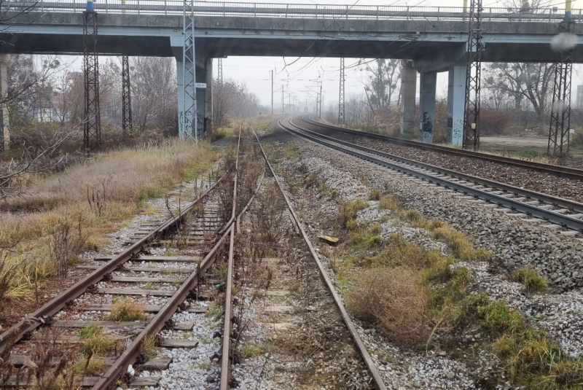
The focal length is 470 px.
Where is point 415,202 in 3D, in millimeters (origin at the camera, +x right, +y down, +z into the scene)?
(2844, 167, 10664)

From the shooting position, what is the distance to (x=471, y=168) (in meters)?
15.6

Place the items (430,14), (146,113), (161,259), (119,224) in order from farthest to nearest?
1. (146,113)
2. (430,14)
3. (119,224)
4. (161,259)

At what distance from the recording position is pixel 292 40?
2816 centimetres

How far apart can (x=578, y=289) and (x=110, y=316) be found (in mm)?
5363

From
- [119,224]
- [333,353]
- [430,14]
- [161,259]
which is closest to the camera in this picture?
[333,353]

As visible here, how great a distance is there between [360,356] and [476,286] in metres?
2.18

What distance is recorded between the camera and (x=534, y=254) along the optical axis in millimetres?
6602

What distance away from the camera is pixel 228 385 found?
12.9 feet

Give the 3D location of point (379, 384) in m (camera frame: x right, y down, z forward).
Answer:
(0.76, 1.64, 4.04)

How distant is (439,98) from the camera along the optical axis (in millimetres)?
61031

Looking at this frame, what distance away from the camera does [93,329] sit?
4723 millimetres

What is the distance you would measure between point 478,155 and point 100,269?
15.6m

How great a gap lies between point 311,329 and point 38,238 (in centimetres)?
538

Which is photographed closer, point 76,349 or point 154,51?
point 76,349

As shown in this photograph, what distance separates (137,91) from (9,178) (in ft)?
169

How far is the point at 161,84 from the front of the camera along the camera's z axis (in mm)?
53312

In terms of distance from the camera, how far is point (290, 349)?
500cm

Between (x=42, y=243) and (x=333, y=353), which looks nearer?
(x=333, y=353)

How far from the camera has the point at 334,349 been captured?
494 cm

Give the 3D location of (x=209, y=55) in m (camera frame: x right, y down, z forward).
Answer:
(-6.16, -10.51, 35.00)

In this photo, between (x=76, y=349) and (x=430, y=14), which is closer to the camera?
(x=76, y=349)

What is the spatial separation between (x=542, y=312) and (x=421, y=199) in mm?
5806
